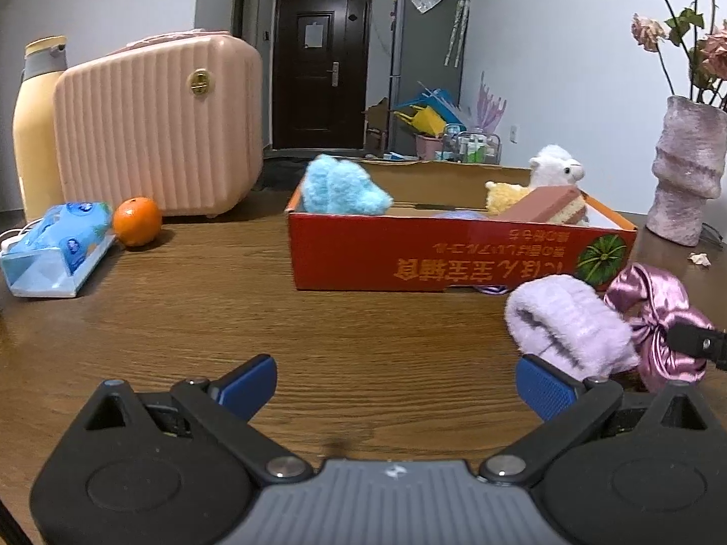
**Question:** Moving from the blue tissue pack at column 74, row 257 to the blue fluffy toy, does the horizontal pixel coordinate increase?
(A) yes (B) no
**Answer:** A

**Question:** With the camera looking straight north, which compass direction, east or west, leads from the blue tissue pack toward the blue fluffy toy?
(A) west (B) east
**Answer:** B

